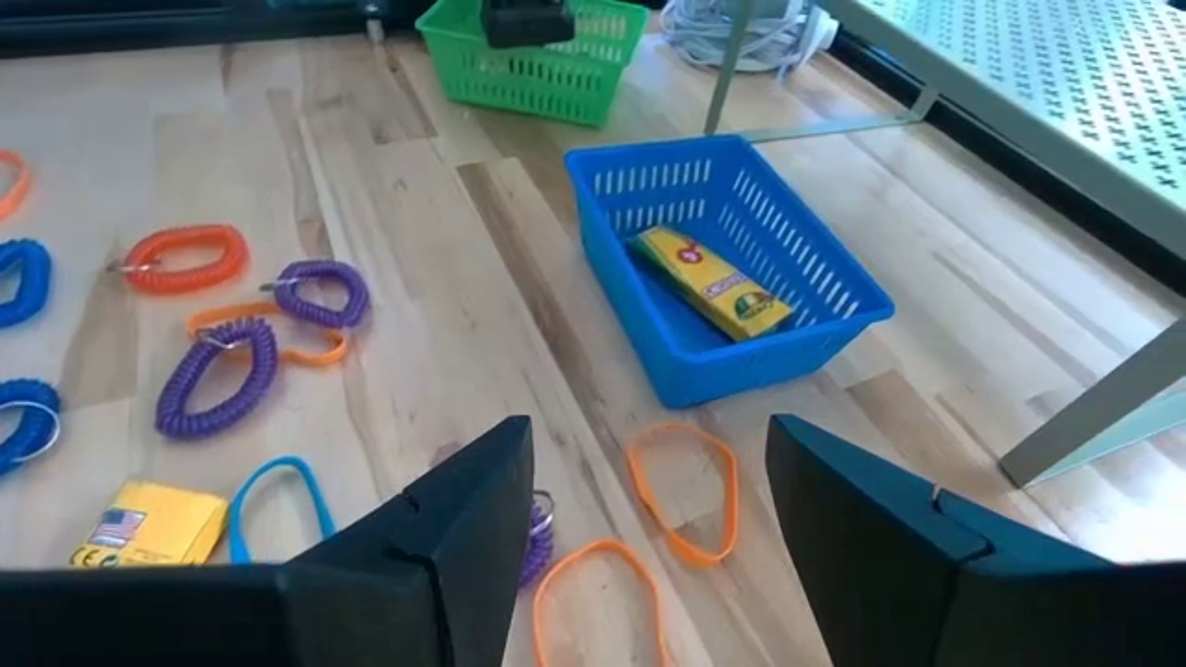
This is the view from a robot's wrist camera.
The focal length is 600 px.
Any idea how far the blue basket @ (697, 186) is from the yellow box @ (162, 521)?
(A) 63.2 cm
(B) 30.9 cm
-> B
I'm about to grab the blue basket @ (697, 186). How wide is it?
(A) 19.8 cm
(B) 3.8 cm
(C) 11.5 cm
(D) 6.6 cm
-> C
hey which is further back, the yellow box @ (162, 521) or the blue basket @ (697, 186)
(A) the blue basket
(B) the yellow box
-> A
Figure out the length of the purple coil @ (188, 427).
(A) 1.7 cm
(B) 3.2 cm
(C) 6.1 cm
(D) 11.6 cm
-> C
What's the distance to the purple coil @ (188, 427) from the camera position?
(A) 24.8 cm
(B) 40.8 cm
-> A
